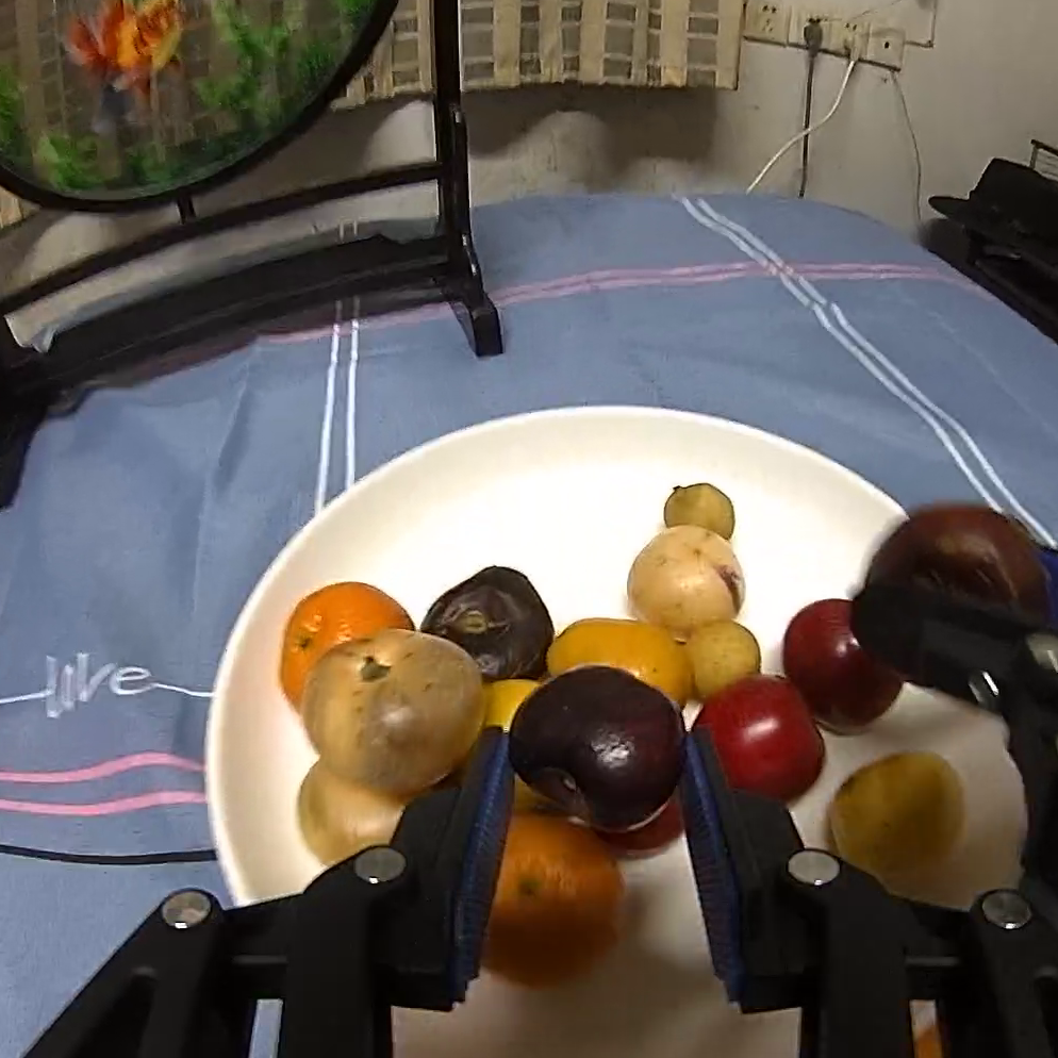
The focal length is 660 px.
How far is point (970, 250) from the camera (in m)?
0.988
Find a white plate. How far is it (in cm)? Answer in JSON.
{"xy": [573, 477], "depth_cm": 26.2}
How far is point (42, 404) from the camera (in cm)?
33.6
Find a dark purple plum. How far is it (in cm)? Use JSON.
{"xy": [599, 748], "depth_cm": 10.5}
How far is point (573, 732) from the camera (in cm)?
10.7
